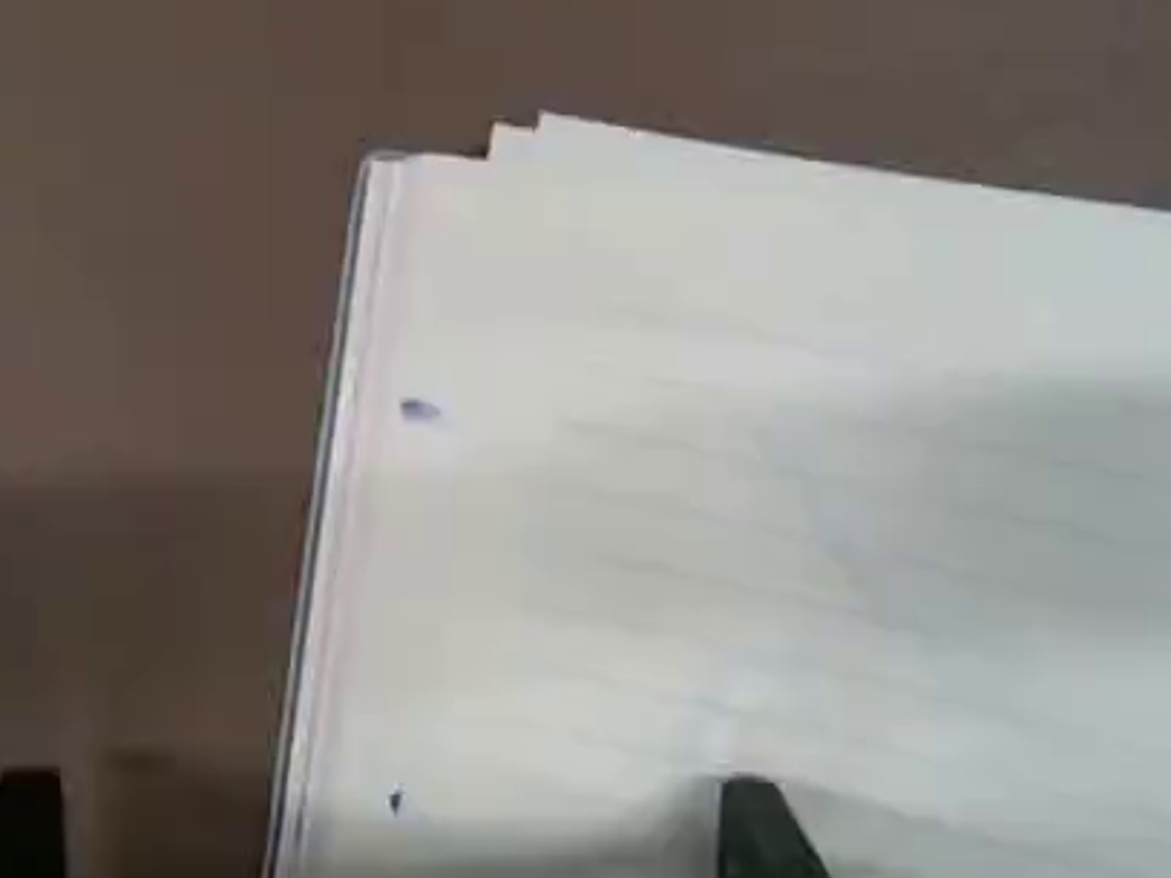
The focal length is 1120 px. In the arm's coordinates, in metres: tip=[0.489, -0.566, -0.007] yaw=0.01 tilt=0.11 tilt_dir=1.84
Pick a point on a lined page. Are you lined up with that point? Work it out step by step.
Lined page: pixel (830, 562)
Going straight down, the gripper lands at: (397, 792)
Offset right in the picture: about 0.056 m
Offset up in the picture: about 0.033 m
Picture right, in the arm's axes = (cos(yaw), sin(yaw)) = (cos(0.01), sin(0.01)) = (1.000, 0.010)
Picture up, in the arm's axes = (-sin(yaw), cos(yaw)) = (-0.010, 1.000)
Move = offset right * picture right + offset up * picture up = 0.056 * (1.000, 0.010) + 0.033 * (-0.010, 1.000) = (0.056, 0.034) m
New position = tip + move = (0.489, -0.566) + (0.056, 0.034) = (0.545, -0.532) m
Length of the move = sqrt(0.056^2 + 0.034^2) = 0.066 m
Lined up (within 0.02 m)? 0.066 >= 0.02, so no
